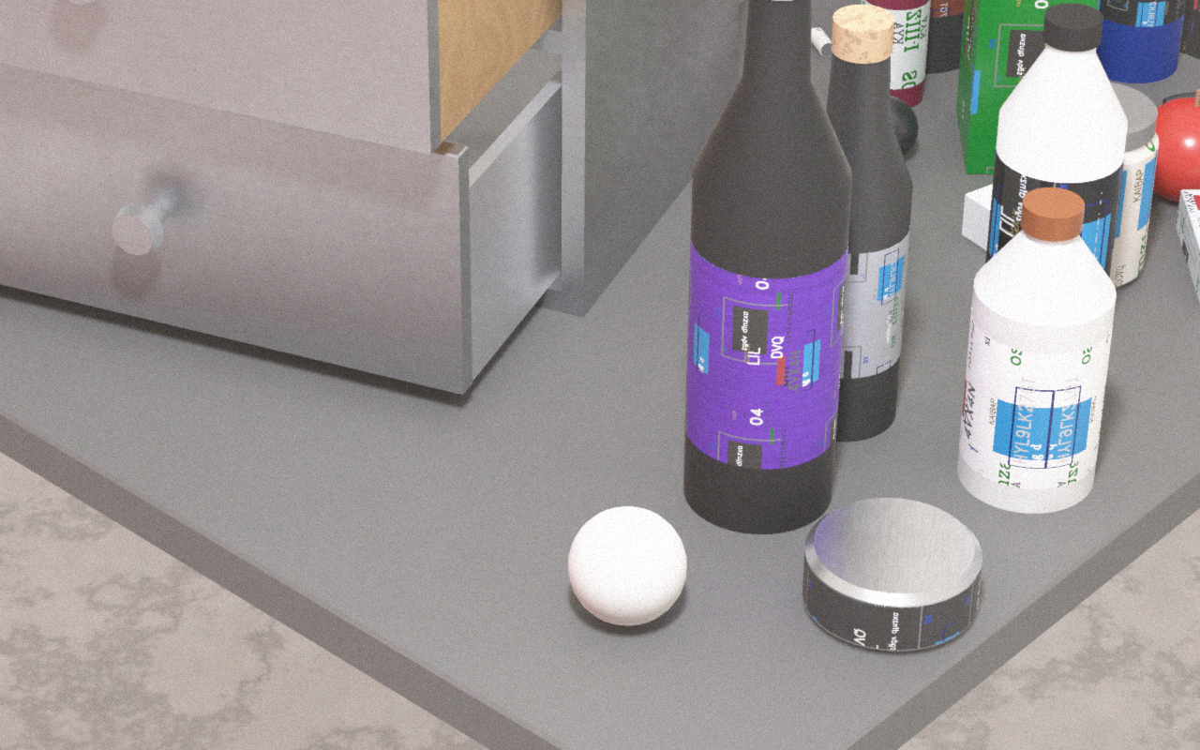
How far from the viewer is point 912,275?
172.5 cm

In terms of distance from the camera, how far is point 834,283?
4.772 feet

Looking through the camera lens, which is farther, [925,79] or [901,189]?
[925,79]

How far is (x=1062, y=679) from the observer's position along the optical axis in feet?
8.617

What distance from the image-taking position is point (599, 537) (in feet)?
4.683

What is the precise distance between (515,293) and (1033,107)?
11.57 inches

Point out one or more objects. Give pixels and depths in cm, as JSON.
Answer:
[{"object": "can", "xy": [892, 575], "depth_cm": 143.3}]

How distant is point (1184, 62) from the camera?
1.945m

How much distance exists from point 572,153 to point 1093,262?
300 mm

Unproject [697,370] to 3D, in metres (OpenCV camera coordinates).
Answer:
(0.048, -0.002, 1.488)

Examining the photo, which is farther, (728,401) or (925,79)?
(925,79)

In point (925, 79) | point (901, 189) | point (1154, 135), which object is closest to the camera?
point (901, 189)

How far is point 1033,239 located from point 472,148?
1.462 feet

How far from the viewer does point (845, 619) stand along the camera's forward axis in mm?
1434

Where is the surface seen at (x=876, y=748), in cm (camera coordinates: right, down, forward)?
(12.8, 17.3, 140.7)

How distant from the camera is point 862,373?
1.563m

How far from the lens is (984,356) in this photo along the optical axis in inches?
59.11

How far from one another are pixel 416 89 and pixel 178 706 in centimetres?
122.9
